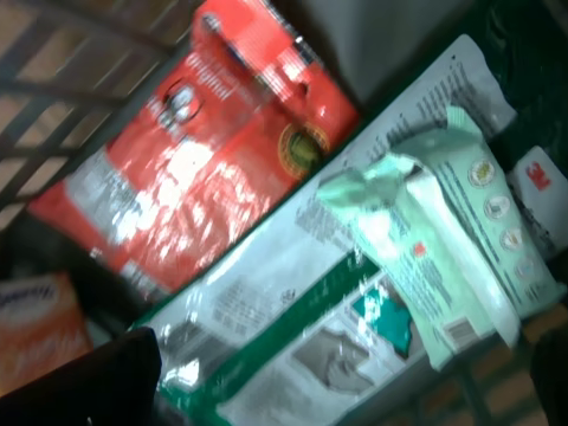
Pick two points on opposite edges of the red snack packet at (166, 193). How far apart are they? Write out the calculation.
Actual size ≈ 12.1 cm
Edge pixels: (105, 263), (263, 85)
Apparent size = sqrt((263 - 105)^2 + (263 - 85)^2) = 238 px
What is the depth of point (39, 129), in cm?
15.9
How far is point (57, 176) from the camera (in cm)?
19.4
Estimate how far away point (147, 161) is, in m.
0.176
